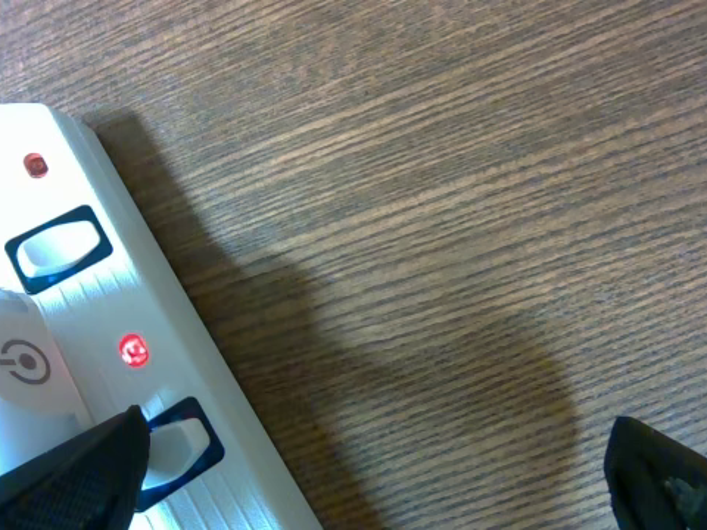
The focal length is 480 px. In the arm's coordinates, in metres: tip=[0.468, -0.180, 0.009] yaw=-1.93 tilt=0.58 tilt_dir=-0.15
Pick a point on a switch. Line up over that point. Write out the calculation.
Switch: pixel (52, 251)
Spot straight below the gripper: (387, 419)
Gap right in the image: about -0.077 m
Gap up in the image: about 0.040 m
Image right, in the arm's axes = (cos(yaw), sin(yaw)) = (cos(-1.93), sin(-1.93)) = (-0.352, -0.936)
Image up, in the arm's axes = (-sin(yaw), cos(yaw)) = (0.936, -0.352)
Move = gap right * image right + gap up * image up = -0.077 * (-0.352, -0.936) + 0.040 * (0.936, -0.352) = (0.065, 0.058) m
Target = tip + move = (0.468, -0.180) + (0.065, 0.058) = (0.533, -0.122) m
Length of the move = sqrt(0.065^2 + 0.058^2) = 0.087 m
Lined up to begin with (within 0.02 m)? 0.087 >= 0.02, so no
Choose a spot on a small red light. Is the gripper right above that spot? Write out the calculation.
Small red light: pixel (36, 167)
Spot straight below the gripper: (387, 419)
Gap right in the image: about -0.086 m
Gap up in the image: about 0.061 m
Image right, in the arm's axes = (cos(yaw), sin(yaw)) = (cos(-1.93), sin(-1.93)) = (-0.352, -0.936)
Image up, in the arm's axes = (-sin(yaw), cos(yaw)) = (0.936, -0.352)
Move = gap right * image right + gap up * image up = -0.086 * (-0.352, -0.936) + 0.061 * (0.936, -0.352) = (0.087, 0.059) m
Target = tip + move = (0.468, -0.180) + (0.087, 0.059) = (0.555, -0.121) m
Length of the move = sqrt(0.087^2 + 0.059^2) = 0.105 m
Lined up (within 0.02 m)? 0.105 >= 0.02, so no
